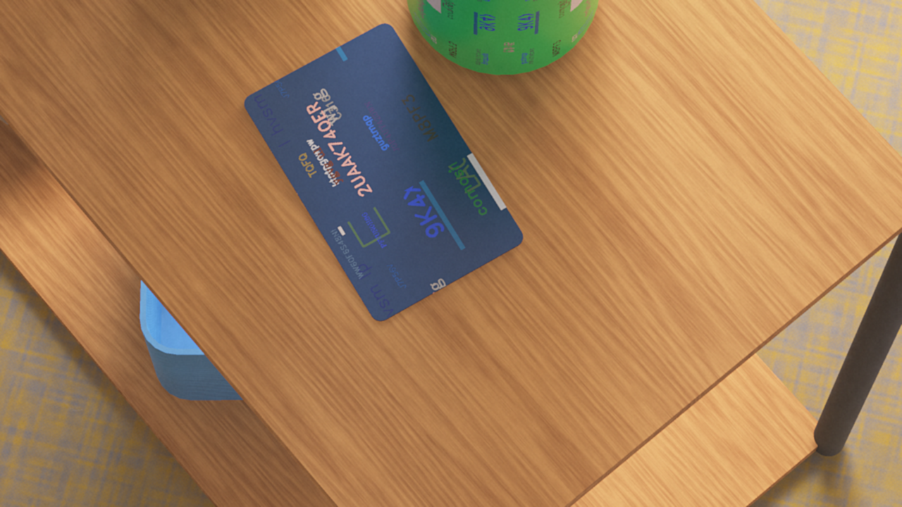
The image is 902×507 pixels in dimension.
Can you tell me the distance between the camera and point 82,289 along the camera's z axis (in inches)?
49.45

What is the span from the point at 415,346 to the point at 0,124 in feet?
1.266

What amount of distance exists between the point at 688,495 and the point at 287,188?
0.326 metres

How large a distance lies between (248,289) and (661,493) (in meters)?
0.325

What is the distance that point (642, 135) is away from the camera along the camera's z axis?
967mm

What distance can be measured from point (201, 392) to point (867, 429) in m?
0.270

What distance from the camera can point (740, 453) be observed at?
123.4 cm

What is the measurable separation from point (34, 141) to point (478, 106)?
0.140 m

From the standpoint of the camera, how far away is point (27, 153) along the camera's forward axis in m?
1.275

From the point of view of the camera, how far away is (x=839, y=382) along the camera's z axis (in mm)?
1156

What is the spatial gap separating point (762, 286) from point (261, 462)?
0.338m

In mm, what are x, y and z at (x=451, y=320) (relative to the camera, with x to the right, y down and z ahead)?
(0, 21, 948)

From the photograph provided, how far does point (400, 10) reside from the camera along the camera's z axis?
981 millimetres

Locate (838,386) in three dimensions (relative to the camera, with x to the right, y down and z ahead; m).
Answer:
(0.146, 0.050, 1.159)

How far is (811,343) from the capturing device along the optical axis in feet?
4.123

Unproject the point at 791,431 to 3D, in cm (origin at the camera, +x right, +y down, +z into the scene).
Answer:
(13.7, 7.2, 123.7)

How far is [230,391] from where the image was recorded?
123.0 centimetres

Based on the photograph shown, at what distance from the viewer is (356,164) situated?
96.3cm
